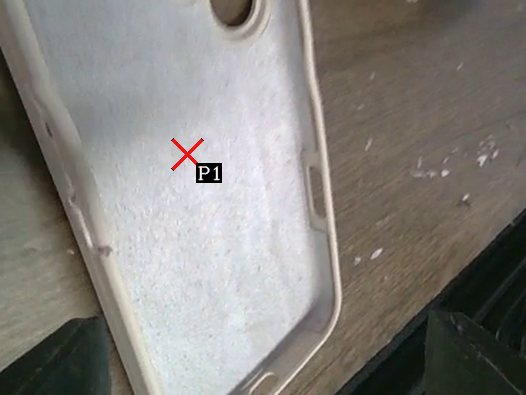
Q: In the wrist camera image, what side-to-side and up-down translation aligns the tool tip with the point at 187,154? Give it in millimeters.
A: 20 millimeters to the left, 9 millimeters up
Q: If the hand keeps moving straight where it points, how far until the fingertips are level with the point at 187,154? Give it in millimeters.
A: 57 millimeters
